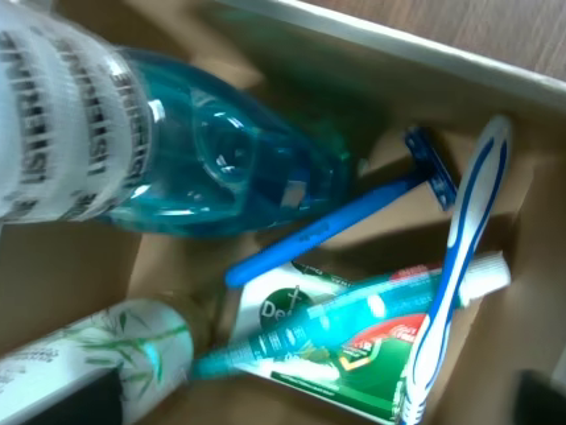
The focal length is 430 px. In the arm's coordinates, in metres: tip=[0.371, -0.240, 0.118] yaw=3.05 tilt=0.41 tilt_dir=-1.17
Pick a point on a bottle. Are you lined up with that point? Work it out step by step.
Bottle: pixel (63, 127)
Where the gripper would land: (362, 296)
Offset right in the image: about -0.027 m
Offset up in the image: about 0.052 m
Image right, in the arm's axes = (cos(yaw), sin(yaw)) = (cos(3.05), sin(3.05)) = (-0.996, 0.091)
Image up, in the arm's axes = (-sin(yaw), cos(yaw)) = (-0.091, -0.996)
Move = offset right * image right + offset up * image up = -0.027 * (-0.996, 0.091) + 0.052 * (-0.091, -0.996) = (0.022, -0.054) m
New position = tip + move = (0.371, -0.240) + (0.022, -0.054) = (0.393, -0.294) m
Distance to move = sqrt(0.022^2 + (-0.054)^2) = 0.058 m
Lined up (within 0.02 m)? 0.058 >= 0.02, so no
